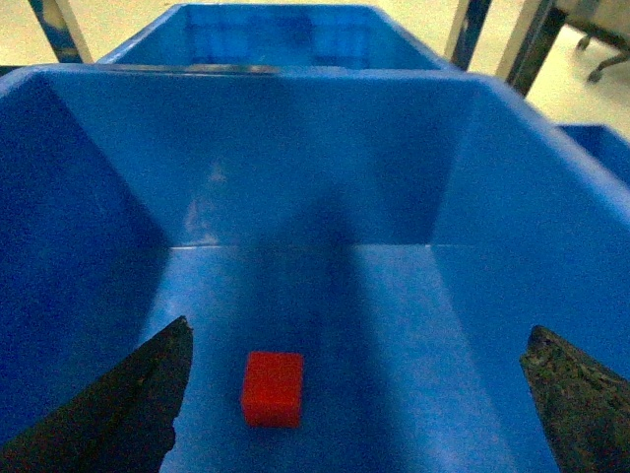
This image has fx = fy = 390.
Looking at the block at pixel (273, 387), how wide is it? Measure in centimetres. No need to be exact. I'd estimate 4 centimetres.
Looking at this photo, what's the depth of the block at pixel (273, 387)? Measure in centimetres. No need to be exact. 25 centimetres, roughly.
